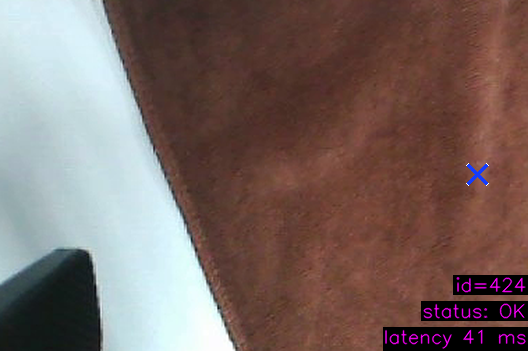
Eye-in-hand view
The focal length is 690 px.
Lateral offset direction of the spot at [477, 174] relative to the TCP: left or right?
In the photo, the spot at [477, 174] is found to the right of the gripper.
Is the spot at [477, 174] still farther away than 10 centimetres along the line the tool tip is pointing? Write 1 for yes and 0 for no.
1
